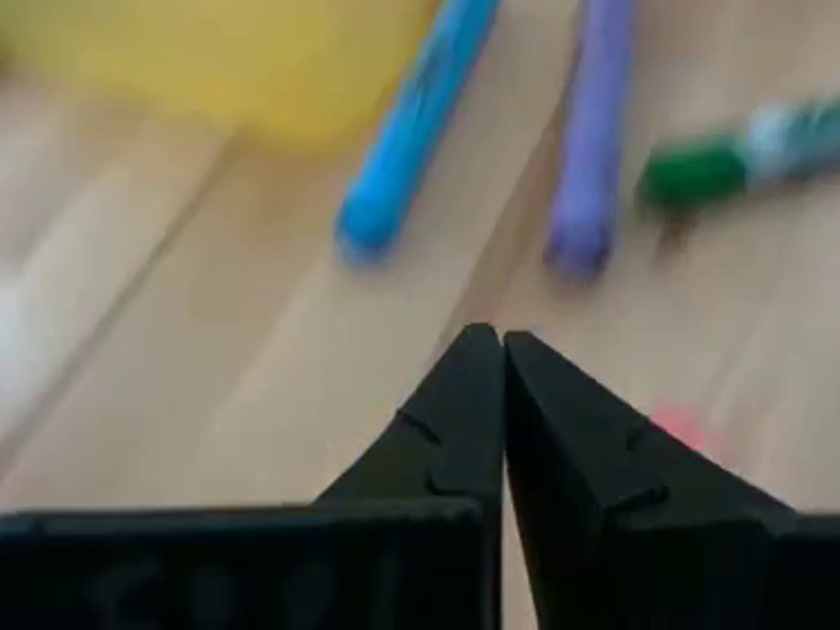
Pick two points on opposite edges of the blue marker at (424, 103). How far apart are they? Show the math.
True size ≈ 1.7 cm
Edges: (400, 93), (451, 116)
Apparent size = √((451 - 400)² + (116 - 93)²) = 56 px
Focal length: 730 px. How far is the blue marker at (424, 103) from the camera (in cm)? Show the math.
Distance from the camera = focal length · true size / apparent size = 730 · 1.7 / 56 = 22.2 cm
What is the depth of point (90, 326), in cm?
20.8
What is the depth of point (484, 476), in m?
0.064
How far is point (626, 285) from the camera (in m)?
0.194
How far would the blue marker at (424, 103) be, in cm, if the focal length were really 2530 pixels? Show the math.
Distance from the camera = focal length · true size / apparent size = 2530 · 1.7 / 56 = 76.8 cm
